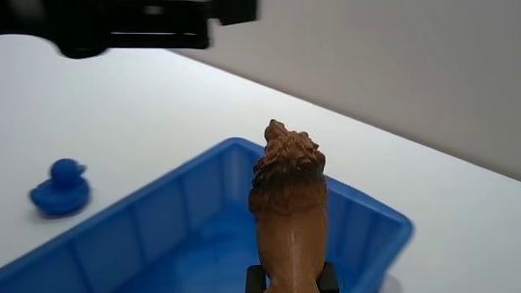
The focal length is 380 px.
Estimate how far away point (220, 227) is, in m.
0.357
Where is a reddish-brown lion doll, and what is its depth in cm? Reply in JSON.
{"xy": [290, 210], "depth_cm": 16.0}
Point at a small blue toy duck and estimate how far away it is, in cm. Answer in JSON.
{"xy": [62, 189], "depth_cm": 35.6}
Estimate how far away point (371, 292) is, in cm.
23.3
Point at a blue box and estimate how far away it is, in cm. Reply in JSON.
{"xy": [378, 214], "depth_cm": 28.5}
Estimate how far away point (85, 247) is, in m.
0.261
